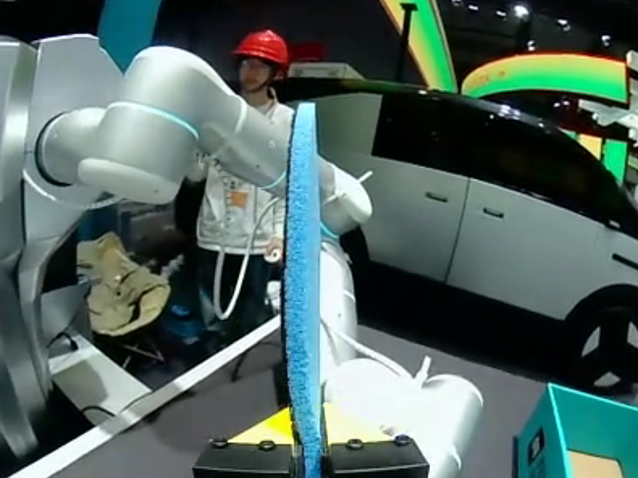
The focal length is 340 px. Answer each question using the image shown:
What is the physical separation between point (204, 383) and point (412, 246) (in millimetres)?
2136

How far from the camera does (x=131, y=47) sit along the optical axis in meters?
1.82

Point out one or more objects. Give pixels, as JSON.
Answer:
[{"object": "insole", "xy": [301, 317]}]

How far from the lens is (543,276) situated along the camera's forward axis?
2089mm

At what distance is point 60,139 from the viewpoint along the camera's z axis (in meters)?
0.38

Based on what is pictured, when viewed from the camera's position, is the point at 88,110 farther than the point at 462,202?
No

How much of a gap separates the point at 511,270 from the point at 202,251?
205.2 centimetres

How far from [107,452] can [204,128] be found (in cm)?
48.3

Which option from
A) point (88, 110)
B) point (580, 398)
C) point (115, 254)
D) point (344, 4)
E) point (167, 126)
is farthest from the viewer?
point (344, 4)

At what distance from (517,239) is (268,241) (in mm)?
1765

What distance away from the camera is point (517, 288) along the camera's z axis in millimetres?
2194

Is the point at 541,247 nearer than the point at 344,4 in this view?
Yes

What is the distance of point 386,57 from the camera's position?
5259mm

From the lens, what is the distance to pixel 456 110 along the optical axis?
2271mm

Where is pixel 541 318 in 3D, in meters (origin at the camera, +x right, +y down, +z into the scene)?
(1.680, 0.543, 2.127)

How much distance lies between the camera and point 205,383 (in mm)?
594

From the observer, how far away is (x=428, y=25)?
512.3 cm

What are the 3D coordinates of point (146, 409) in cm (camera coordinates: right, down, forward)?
(-30.2, 28.7, 48.6)
